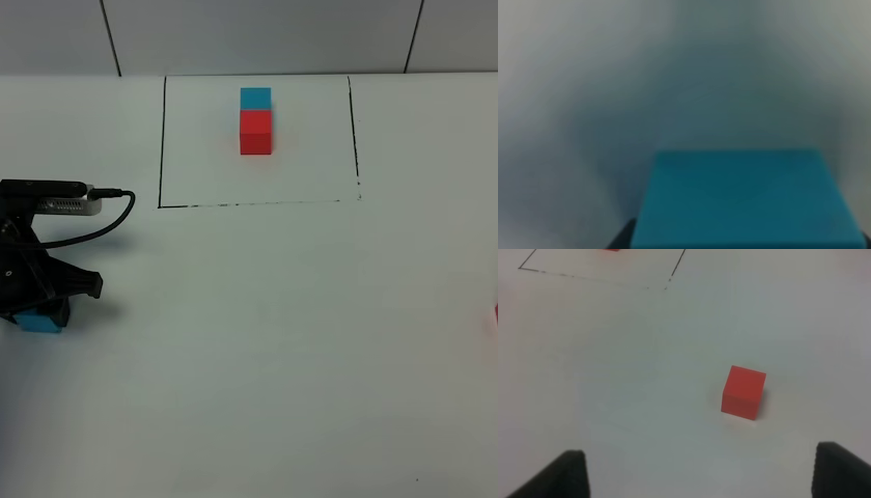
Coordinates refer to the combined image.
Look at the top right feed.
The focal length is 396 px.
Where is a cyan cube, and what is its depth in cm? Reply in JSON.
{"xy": [748, 226], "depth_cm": 8.1}
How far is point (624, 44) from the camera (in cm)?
9.7
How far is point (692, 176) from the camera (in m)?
0.097
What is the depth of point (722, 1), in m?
0.094
